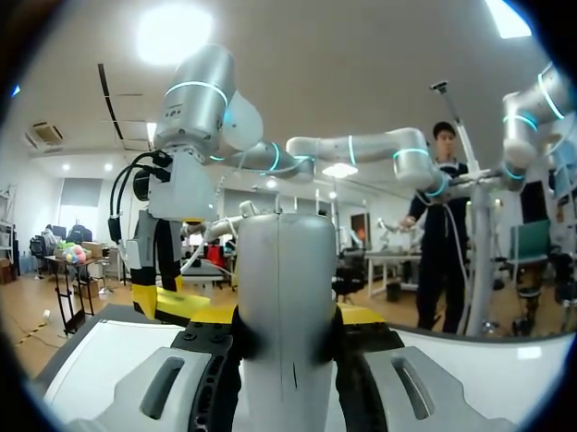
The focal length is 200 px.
What's the distance to the surface at column 448, row 186 from the camera position?
approx. 63.3 centimetres
What's the distance to the surface at column 391, row 200 from the camera position?
approx. 418.9 centimetres
What's the distance to the surface at column 358, row 150 from the camera position?
approx. 57.4 centimetres
What's the distance to the surface at column 220, row 135 from the camera position?
approx. 23.6 centimetres
What's the distance to the surface at column 360, row 311 from the camera position?
approx. 8.6 centimetres
